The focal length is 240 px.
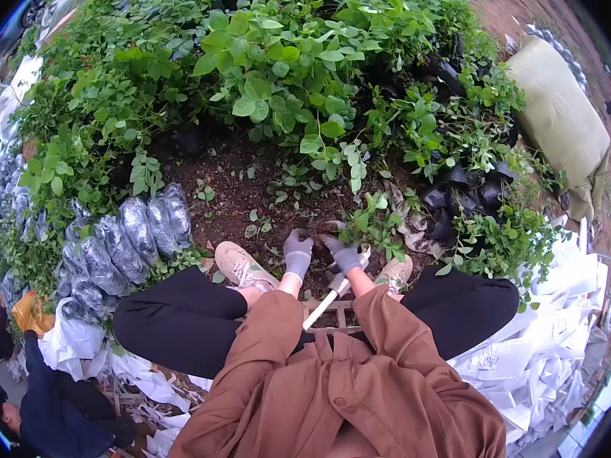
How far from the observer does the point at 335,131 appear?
42.3cm

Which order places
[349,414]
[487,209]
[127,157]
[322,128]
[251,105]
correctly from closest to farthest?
[349,414]
[251,105]
[322,128]
[127,157]
[487,209]

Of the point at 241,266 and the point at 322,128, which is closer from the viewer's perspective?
the point at 322,128

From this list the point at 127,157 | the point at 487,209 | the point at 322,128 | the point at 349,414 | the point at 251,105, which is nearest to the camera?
the point at 349,414

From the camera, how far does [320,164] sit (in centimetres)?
56.9

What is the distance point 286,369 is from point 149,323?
24.6 cm

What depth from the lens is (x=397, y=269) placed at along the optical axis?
67.7cm

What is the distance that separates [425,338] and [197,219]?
67.1 cm

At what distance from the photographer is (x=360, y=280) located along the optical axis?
0.510 m

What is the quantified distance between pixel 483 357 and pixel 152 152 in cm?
139.7

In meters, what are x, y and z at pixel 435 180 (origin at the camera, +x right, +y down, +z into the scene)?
(0.407, -0.154, 0.640)

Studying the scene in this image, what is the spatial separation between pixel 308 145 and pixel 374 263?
17.68 inches

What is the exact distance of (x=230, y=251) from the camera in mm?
634

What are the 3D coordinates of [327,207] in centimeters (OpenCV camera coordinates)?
(6.6, -6.3, 68.3)

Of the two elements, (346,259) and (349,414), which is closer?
(349,414)

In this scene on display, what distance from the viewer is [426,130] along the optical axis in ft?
1.395

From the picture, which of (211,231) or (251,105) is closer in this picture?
(251,105)

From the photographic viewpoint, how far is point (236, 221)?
66.6 cm

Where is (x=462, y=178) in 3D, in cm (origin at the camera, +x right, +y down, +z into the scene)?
(46.9, -15.5, 57.7)

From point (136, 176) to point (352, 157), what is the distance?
0.549 metres

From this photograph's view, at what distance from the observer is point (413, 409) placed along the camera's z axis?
170 millimetres

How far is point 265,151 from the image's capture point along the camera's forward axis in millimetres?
684

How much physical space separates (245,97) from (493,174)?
2.416 feet
